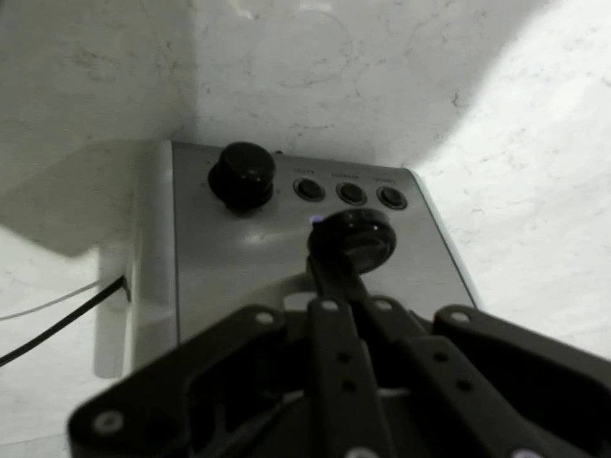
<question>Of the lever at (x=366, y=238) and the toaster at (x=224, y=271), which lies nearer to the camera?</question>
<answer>lever</answer>
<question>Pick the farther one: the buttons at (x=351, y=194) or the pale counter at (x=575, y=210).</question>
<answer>pale counter</answer>
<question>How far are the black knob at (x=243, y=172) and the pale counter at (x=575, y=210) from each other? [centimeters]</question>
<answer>28.0</answer>
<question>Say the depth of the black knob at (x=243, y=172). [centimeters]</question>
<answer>19.4</answer>
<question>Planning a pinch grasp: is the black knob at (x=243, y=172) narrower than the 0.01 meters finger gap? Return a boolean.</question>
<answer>false</answer>
